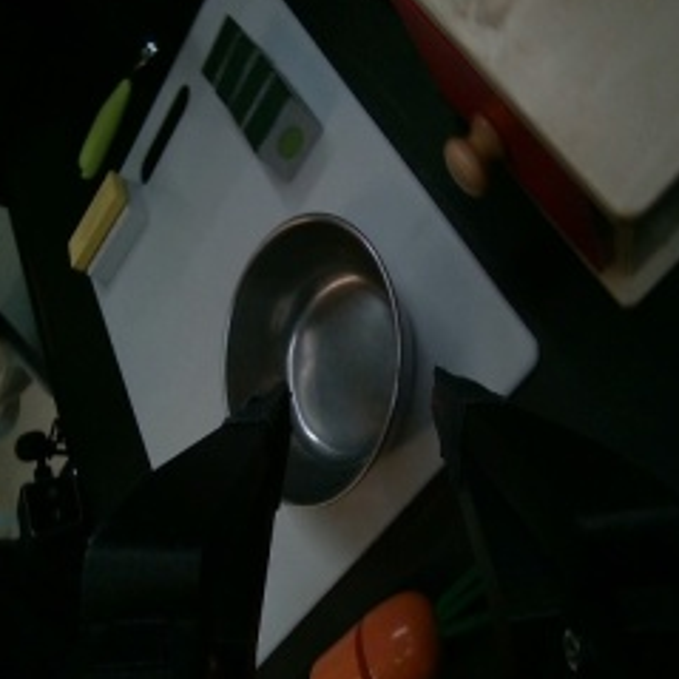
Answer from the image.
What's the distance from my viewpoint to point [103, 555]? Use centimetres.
Approx. 7.1cm.
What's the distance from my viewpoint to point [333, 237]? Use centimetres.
Approx. 24.7cm.
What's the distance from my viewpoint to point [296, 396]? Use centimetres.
Approx. 28.0cm.
